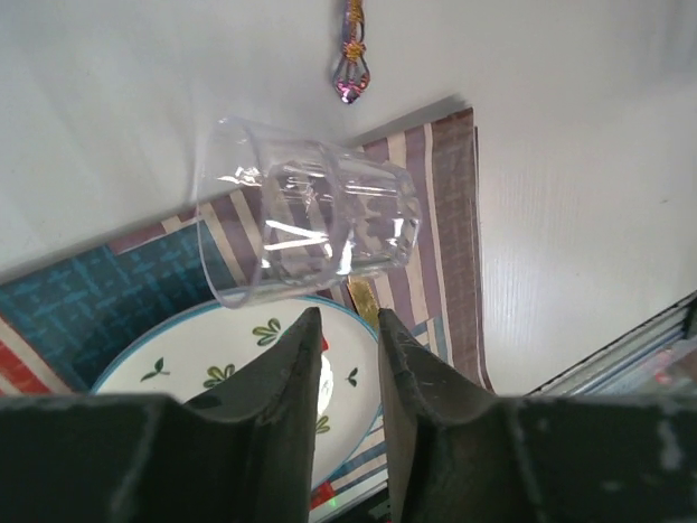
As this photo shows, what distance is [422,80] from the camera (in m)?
0.251

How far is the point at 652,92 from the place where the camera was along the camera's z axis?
340 mm

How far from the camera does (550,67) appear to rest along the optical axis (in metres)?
0.287

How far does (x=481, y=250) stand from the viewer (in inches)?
13.36

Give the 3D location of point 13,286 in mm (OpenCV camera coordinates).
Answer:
(-158, 12, 206)

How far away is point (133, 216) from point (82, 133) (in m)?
0.044

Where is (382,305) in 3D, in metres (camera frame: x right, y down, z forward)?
(0.025, 0.032, 0.318)

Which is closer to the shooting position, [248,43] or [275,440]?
[275,440]

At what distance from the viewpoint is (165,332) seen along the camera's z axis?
0.756ft

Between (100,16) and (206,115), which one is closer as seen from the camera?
(100,16)

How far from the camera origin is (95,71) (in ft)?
0.607

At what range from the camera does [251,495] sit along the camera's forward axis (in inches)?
2.46

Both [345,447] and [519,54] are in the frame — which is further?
[345,447]

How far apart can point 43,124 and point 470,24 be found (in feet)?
0.734

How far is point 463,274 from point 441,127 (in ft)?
0.418

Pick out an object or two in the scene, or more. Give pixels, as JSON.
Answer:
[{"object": "glass", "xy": [312, 224]}]

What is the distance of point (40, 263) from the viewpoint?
21.0 cm

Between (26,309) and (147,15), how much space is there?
0.150m
